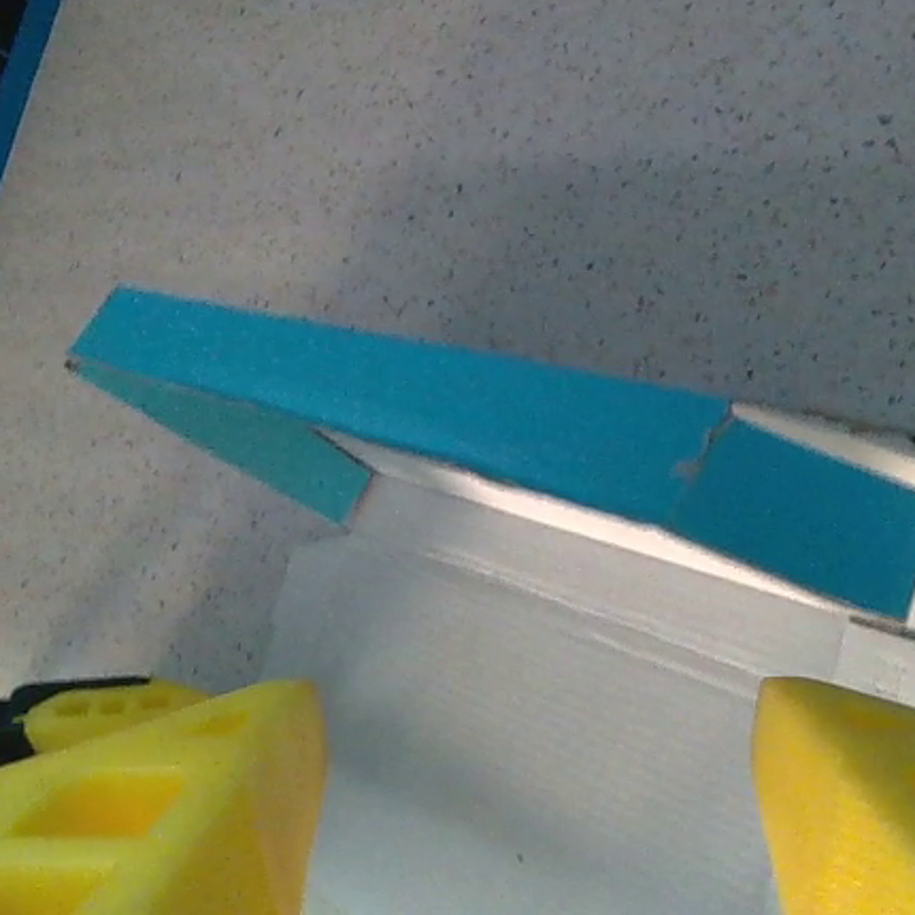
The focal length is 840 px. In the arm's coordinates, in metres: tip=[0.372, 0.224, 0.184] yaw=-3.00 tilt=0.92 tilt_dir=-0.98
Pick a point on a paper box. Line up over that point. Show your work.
Paper box: at (481, 428)
Going straight down, the gripper lands at: (843, 710)
Offset right in the picture: about -0.031 m
Offset up in the picture: about 0.051 m
Picture right, in the arm's axes = (cos(yaw), sin(yaw)) = (cos(-3.00), sin(-3.00)) = (-0.990, -0.141)
Picture up, in the arm's axes = (-sin(yaw), cos(yaw)) = (0.141, -0.990)
Move = offset right * picture right + offset up * picture up = -0.031 * (-0.990, -0.141) + 0.051 * (0.141, -0.990) = (0.038, -0.046) m
Target = tip + move = (0.372, 0.224) + (0.038, -0.046) = (0.410, 0.178) m
Length of the move = sqrt(0.038^2 + (-0.046)^2) = 0.060 m
Lined up already (within 0.02 m)? 0.060 >= 0.02, so no
